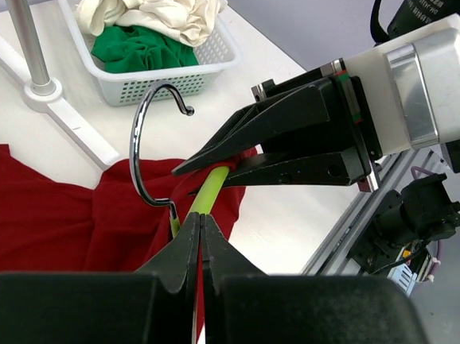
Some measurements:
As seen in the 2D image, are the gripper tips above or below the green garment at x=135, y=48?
Below.
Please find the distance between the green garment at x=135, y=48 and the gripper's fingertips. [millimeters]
404 millimeters.
